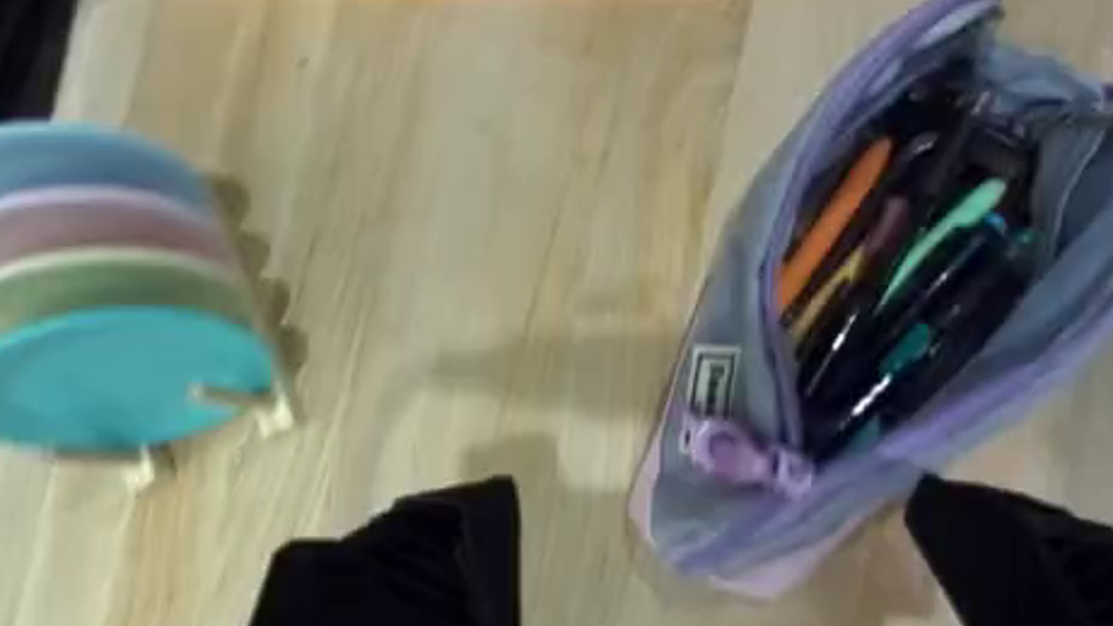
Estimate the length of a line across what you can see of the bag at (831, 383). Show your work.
Real size ≈ 21.8 cm
Endpoints: (678, 572), (1082, 75)
Size in pixels = sqrt((1082 - 678)^2 + (572 - 75)^2) = 640 px
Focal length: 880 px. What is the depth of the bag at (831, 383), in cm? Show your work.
Distance from the camera = focal length * real size / size in pixels = 880 * 21.8 / 640 = 30.0 cm
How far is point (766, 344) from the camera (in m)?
0.280
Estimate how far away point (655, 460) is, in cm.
35.8
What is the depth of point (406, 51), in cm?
39.2
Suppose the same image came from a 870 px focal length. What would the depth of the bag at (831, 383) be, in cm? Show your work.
Distance from the camera = focal length * real size / size in pixels = 870 * 21.8 / 640 = 29.6 cm
